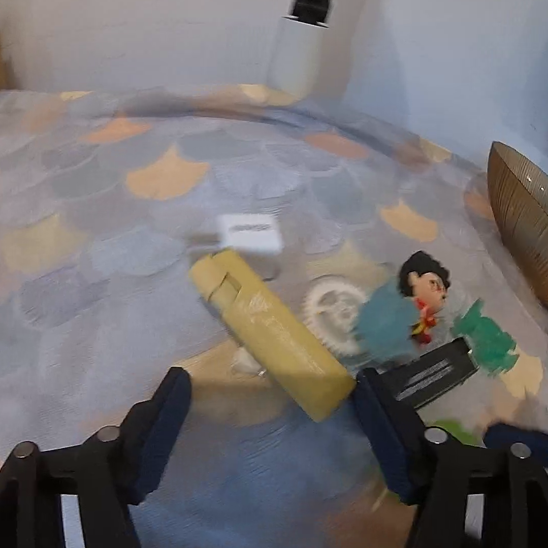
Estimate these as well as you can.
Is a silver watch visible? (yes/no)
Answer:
No.
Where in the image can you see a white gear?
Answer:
(332, 316)
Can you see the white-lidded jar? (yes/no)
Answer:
No.
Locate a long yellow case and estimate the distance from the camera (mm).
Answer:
(268, 338), 117 millimetres
